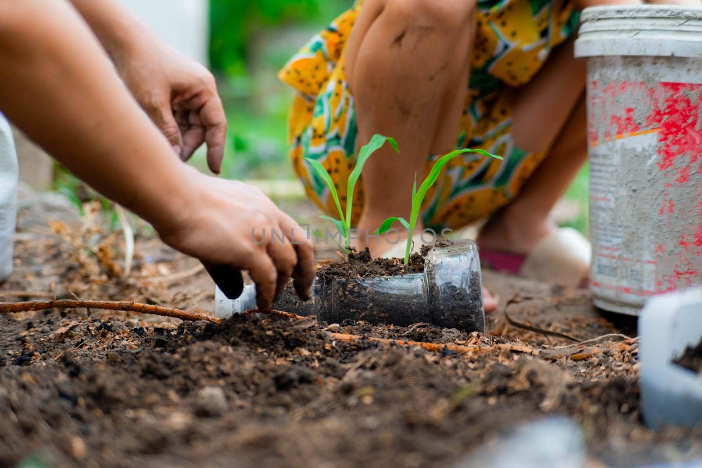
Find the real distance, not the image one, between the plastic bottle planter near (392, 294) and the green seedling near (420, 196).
I'd say 9.6 centimetres.
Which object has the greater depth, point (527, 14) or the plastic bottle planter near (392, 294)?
Farther: point (527, 14)
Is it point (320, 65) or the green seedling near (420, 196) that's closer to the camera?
The green seedling near (420, 196) is nearer the lens.
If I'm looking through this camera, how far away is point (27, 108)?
64.5 centimetres, roughly.
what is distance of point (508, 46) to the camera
Close to 105.4 centimetres.
